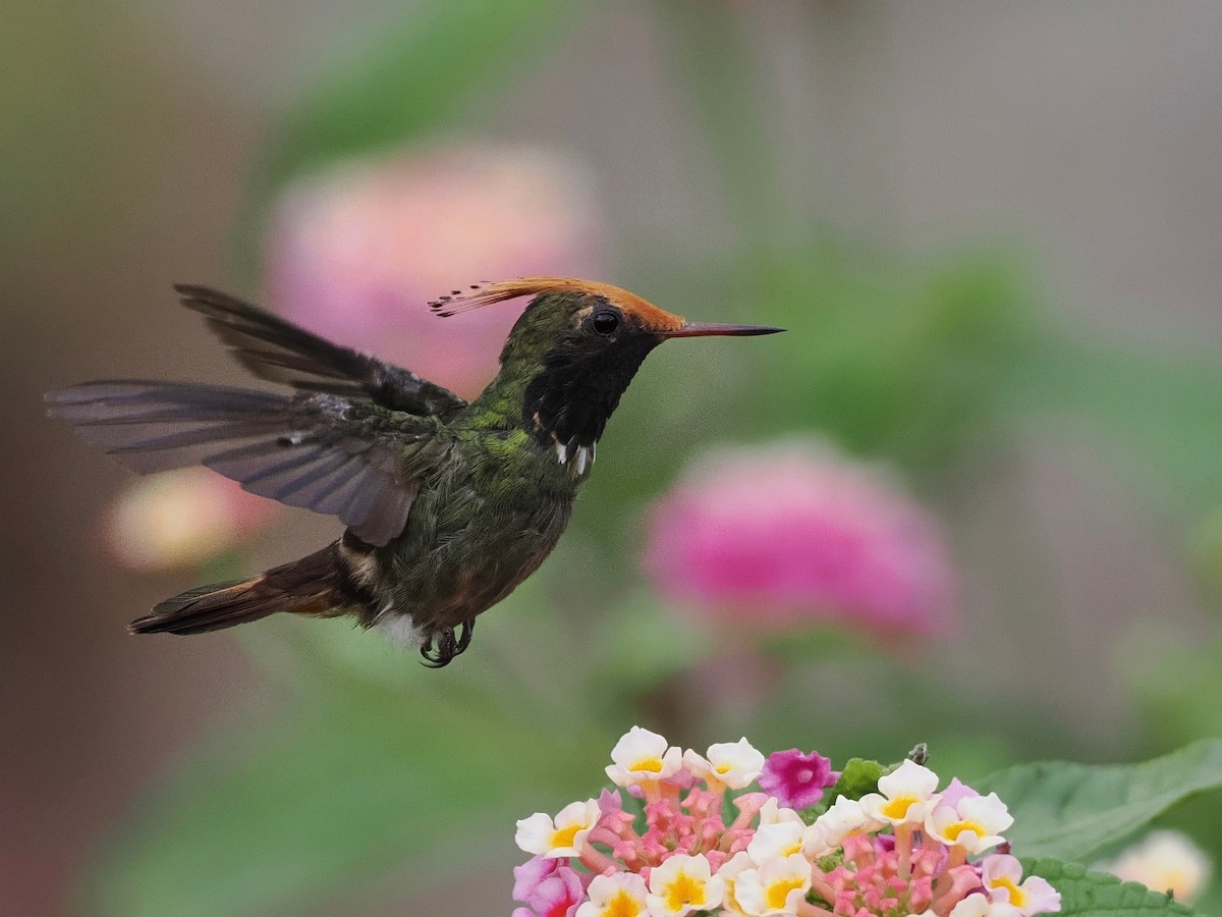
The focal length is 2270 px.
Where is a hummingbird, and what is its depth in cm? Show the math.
Position in the image: (389, 454)
Opposite edges: (84, 436), (768, 332)
Apparent span = √((768 − 84)² + (436 − 332)²) = 692 px
Actual span ≈ 6.8 cm
Depth = focal length × actual span / apparent span = 2270 × 6.8 / 692 = 22.3 cm
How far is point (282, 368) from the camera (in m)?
0.22
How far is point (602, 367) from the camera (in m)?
0.22
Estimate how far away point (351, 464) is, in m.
0.21
